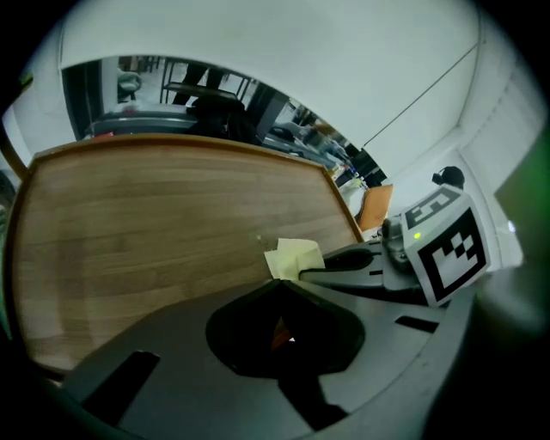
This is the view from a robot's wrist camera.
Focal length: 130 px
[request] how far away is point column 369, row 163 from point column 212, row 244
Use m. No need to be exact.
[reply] Estimated: 2.05 metres.
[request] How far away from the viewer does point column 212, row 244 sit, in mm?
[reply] 133 millimetres or so.
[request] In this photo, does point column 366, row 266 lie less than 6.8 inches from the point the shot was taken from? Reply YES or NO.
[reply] YES
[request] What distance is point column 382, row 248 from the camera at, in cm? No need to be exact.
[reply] Looks like 12 centimetres.
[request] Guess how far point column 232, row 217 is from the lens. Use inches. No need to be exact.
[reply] Its depth is about 6 inches.
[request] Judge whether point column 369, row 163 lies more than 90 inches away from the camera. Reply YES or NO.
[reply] NO
